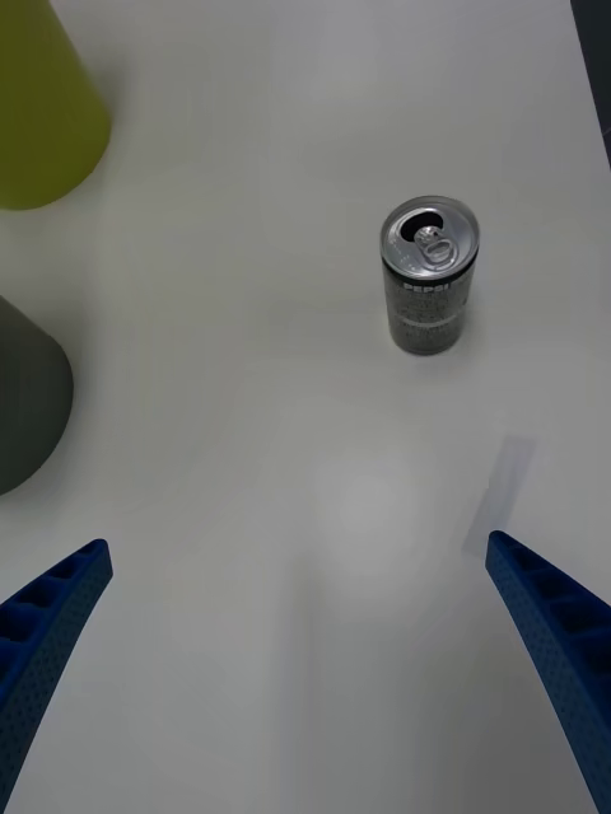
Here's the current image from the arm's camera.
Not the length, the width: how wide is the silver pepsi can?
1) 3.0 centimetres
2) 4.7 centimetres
2
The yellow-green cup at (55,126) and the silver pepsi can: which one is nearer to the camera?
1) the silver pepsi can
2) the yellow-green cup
1
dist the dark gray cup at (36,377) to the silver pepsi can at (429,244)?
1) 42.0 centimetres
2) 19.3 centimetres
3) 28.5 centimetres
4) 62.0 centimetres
3
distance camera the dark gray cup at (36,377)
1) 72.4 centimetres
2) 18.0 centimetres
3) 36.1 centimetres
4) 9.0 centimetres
3
